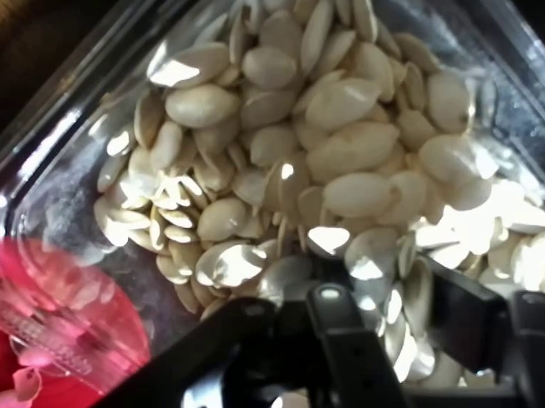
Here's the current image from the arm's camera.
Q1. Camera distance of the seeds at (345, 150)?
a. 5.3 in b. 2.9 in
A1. a.

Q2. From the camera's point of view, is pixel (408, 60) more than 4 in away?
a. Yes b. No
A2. a.

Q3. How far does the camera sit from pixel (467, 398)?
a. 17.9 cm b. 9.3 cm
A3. b.

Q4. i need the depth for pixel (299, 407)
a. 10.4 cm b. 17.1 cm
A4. b.

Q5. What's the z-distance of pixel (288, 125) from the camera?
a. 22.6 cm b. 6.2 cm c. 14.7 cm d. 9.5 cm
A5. c.

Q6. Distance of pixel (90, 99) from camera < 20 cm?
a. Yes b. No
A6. a.

